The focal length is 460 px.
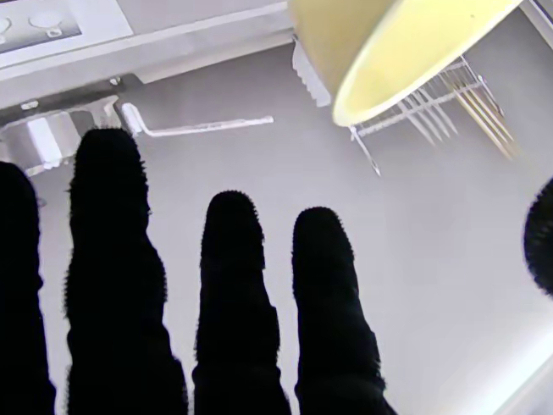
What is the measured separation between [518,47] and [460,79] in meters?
0.14

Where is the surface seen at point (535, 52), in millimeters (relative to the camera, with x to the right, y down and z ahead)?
(321, -198, 625)

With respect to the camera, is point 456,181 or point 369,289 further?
point 456,181

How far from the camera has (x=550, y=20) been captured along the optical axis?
26.41 inches

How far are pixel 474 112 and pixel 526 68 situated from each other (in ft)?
0.45

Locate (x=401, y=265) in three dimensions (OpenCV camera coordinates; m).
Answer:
(0.103, 0.048, 0.419)

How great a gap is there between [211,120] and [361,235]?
159 mm

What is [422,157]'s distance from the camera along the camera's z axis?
46.4cm

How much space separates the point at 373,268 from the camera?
15.94 inches

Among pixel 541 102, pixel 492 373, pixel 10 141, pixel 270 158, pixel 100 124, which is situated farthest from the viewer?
pixel 541 102

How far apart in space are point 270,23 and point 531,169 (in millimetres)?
323

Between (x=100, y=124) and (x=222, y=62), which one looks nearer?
(x=100, y=124)

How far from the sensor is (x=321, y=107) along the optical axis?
16.92 inches

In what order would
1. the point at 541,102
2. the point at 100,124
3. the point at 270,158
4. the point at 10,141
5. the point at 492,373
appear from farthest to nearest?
the point at 541,102, the point at 492,373, the point at 270,158, the point at 100,124, the point at 10,141

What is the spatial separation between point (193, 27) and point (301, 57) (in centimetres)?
10.4

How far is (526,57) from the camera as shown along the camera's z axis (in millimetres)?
610

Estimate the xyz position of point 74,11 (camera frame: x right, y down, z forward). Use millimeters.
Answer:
(-172, -167, 363)

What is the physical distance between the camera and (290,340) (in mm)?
353

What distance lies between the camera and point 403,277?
1.366 feet

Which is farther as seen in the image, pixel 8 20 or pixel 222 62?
pixel 222 62

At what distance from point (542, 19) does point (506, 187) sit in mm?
301

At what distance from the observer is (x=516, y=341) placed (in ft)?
1.51

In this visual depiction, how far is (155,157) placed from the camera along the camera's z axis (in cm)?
35.3
